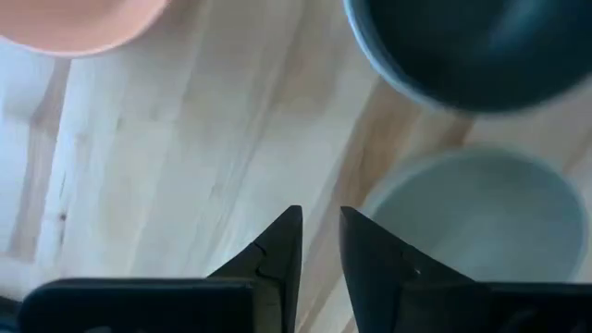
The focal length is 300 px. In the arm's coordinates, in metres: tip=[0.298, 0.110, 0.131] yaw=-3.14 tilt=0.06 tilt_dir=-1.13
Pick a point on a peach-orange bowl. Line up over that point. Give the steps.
Peach-orange bowl: pixel (65, 28)
Where the gripper would land: (315, 140)
Error right in the picture ≈ -0.152 m
Error up in the picture ≈ 0.079 m
Picture right, in the arm's axes = (cos(yaw), sin(yaw)) = (cos(-3.14), sin(-3.14)) = (-1.000, -0.002)
Picture up, in the arm's axes = (-sin(yaw), cos(yaw)) = (0.002, -1.000)
Move = error right × picture right + error up × picture up = -0.152 × (-1.000, -0.002) + 0.079 × (0.002, -1.000) = (0.152, -0.079) m
Target = tip + move = (0.298, 0.110) + (0.152, -0.079) = (0.450, 0.031) m
Length of the move = √(0.152² + (-0.079)²) = 0.171 m
Lined up before moving (within 0.02 m)? 0.171 ≥ 0.02, so no
